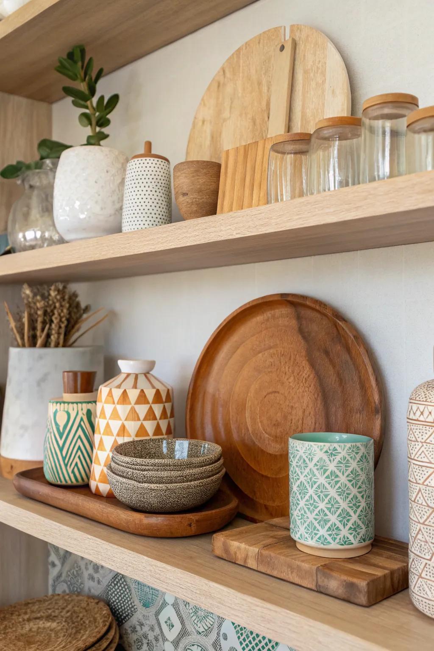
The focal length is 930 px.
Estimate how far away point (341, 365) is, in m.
1.158
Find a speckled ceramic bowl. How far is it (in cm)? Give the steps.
Location: (163, 493)
Endpoints: (112, 491), (214, 493)
Size in the image = √((214 - 112)² + (493 - 491)²) = 102 px
Actual size ≈ 12.3 cm
Depth = focal length × actual size / size in the image = 930 × 12.3 / 102 = 112.1 cm
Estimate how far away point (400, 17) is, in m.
1.127
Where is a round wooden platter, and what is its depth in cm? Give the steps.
Location: (279, 393)
Endpoints: (226, 483), (330, 307)
Size in the image = √((330 - 226)² + (483 - 307)²) = 204 px
Actual size ≈ 26.9 cm
Depth = focal length × actual size / size in the image = 930 × 26.9 / 204 = 122.6 cm
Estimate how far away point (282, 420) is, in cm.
121.9
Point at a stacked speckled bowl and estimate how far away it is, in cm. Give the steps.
Location: (165, 473)
Endpoints: (108, 476), (223, 471)
Size in the image = √((223 - 108)² + (476 - 471)²) = 115 px
Actual size ≈ 14.1 cm
Depth = focal length × actual size / size in the image = 930 × 14.1 / 115 = 114.0 cm
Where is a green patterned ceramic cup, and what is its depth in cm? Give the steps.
Location: (332, 494)
Endpoints: (328, 433), (335, 557)
Size in the image = √((335 - 328)² + (557 - 433)²) = 124 px
Actual size ≈ 13.4 cm
Depth = focal length × actual size / size in the image = 930 × 13.4 / 124 = 100.5 cm
